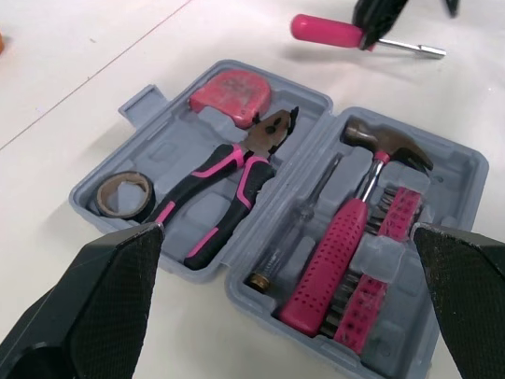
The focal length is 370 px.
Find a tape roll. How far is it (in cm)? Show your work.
Location: (109, 186)
Edges: (97, 190), (155, 200)
Span in pixels = √((155 - 97)² + (200 - 190)²) = 59 px
Actual span ≈ 4.3 cm
Depth = focal length · actual span / span in pixels = 370 · 4.3 / 59 = 27.0 cm
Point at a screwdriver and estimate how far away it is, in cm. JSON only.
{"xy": [310, 29], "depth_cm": 33.3}
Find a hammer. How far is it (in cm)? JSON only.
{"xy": [302, 314], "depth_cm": 20.8}
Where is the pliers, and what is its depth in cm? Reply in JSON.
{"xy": [269, 133], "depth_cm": 29.4}
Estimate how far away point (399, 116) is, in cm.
33.0
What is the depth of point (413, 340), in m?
0.208
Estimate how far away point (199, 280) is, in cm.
22.4
